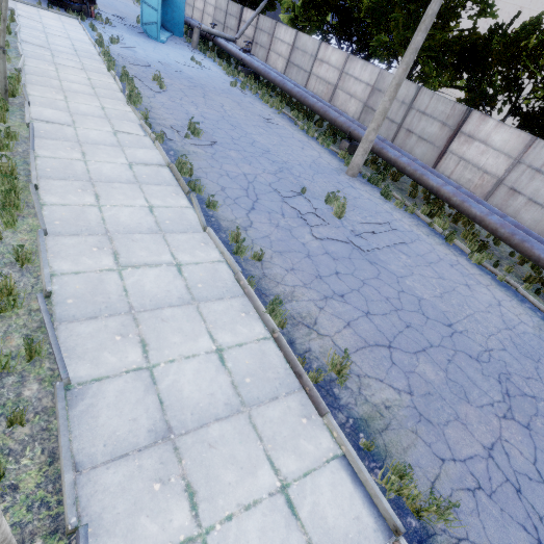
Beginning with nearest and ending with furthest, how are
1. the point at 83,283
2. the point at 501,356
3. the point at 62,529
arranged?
the point at 62,529 < the point at 83,283 < the point at 501,356

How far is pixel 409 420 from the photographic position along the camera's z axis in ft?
17.0

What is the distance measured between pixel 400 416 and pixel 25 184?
805cm

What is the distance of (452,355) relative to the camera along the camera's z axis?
6833 millimetres

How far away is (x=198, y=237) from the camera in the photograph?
7078 millimetres

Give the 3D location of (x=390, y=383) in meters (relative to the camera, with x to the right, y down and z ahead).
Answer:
(2.02, 1.89, 5.67)

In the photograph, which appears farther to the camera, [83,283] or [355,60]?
[355,60]

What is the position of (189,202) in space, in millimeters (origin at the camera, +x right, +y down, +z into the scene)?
(-1993, -1697, 8081)

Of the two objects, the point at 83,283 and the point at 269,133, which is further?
the point at 269,133

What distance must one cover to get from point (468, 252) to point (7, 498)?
1271cm

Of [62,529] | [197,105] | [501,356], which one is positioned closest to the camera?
[62,529]

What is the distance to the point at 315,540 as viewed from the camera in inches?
140

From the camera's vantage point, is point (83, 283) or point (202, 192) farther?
point (202, 192)

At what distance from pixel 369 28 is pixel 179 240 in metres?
25.4

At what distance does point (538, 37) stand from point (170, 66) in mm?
18493

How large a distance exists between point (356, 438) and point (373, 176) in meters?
11.5

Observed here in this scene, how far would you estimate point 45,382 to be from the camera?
3905 millimetres

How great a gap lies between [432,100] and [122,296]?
54.5 feet

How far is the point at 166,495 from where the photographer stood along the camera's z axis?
3452 mm

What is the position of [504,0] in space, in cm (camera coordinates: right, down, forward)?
(4557, -5309, 6470)

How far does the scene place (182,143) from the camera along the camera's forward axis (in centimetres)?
1077

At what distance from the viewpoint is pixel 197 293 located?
5802 mm

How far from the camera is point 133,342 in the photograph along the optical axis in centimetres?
467
